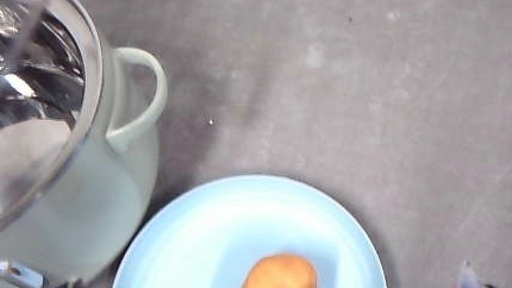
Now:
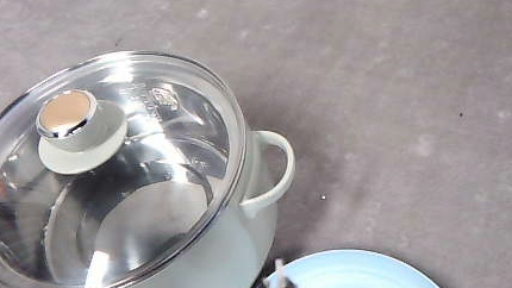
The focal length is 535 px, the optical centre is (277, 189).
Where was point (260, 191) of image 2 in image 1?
[128, 118]
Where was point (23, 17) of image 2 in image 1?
out of view
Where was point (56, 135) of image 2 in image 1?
out of view
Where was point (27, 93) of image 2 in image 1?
out of view
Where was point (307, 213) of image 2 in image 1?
[195, 142]
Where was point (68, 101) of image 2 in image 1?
out of view
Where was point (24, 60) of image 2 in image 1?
out of view
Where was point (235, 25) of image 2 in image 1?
out of view
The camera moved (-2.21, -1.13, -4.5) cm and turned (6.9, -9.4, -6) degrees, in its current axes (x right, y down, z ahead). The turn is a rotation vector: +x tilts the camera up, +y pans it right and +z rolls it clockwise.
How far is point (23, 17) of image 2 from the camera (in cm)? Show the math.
In image 1: out of view, so can't triangulate
Estimated depth ≈ 80.2 cm
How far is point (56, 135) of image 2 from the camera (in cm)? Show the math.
In image 1: out of view, so can't triangulate
Estimated depth ≈ 37.3 cm
